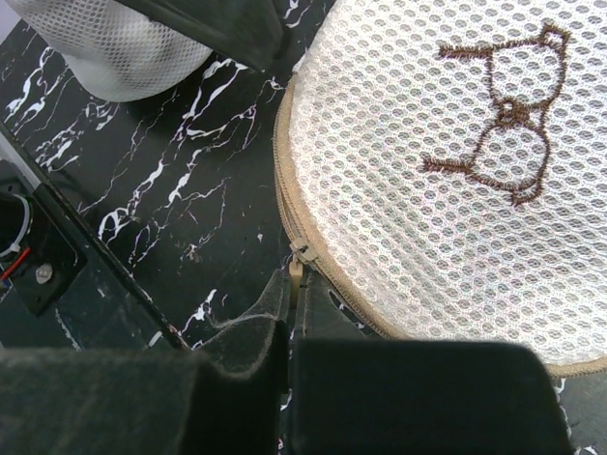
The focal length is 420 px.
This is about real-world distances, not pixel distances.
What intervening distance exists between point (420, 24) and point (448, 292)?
0.295 feet

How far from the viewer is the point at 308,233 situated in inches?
5.42

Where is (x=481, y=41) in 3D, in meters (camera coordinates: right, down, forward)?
(0.058, -0.060, 0.133)

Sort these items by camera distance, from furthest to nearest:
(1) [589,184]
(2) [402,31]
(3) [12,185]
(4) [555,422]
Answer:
(3) [12,185] → (2) [402,31] → (1) [589,184] → (4) [555,422]

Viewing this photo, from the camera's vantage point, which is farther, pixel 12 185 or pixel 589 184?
pixel 12 185

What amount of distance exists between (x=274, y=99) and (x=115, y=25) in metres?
0.129

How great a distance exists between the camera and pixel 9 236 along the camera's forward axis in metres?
0.397

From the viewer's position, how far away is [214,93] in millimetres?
382

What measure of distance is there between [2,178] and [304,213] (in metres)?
0.464

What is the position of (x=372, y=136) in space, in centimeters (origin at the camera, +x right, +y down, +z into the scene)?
(2.3, -3.1, 14.1)

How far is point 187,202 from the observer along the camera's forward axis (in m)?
0.356

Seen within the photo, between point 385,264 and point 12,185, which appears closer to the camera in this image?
point 385,264

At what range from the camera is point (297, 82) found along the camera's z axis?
0.496 ft

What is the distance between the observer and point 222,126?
14.42 inches

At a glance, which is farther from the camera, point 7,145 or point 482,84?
point 7,145

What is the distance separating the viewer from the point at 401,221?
0.446 feet

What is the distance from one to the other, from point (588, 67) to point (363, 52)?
0.229ft

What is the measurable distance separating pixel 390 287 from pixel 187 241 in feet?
0.799

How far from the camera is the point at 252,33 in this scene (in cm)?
10.4

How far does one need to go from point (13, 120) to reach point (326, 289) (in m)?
0.535

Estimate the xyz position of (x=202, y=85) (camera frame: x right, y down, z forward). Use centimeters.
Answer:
(-9.3, -13.1, 39.2)

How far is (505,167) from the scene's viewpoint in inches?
5.02

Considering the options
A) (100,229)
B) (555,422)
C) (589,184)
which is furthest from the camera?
(100,229)
